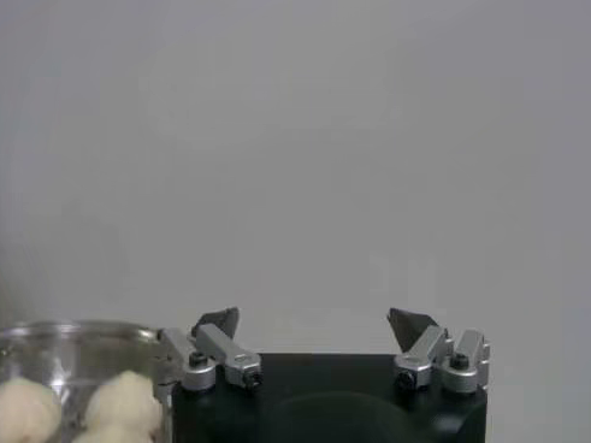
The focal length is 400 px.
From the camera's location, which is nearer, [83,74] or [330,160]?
[330,160]

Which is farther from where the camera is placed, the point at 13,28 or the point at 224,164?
the point at 13,28

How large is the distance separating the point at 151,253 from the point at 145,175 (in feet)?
0.493

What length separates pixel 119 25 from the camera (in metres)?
0.803

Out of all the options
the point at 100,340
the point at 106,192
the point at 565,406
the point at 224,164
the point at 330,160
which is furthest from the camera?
the point at 106,192

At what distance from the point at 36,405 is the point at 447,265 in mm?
454

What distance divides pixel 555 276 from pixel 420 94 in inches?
10.46

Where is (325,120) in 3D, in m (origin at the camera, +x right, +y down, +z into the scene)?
(0.043, -0.143, 0.562)

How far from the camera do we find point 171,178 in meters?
0.718

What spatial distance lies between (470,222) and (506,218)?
0.040 metres

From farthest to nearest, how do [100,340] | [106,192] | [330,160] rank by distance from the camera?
[106,192] > [330,160] > [100,340]

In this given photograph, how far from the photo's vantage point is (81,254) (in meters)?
0.833

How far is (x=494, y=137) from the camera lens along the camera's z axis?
46.4 cm

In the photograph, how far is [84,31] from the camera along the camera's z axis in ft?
2.817

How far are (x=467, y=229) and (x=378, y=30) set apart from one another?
28.7 centimetres

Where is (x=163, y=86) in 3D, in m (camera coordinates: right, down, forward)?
(-0.248, -0.253, 0.736)

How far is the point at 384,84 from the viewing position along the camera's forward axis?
1.708ft

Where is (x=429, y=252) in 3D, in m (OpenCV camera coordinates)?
(0.165, 0.038, 0.487)

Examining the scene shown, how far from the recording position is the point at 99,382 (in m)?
0.468

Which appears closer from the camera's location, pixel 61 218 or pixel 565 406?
pixel 565 406

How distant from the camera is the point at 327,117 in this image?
0.560 meters

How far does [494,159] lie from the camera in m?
0.460

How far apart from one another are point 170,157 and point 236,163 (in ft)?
0.512
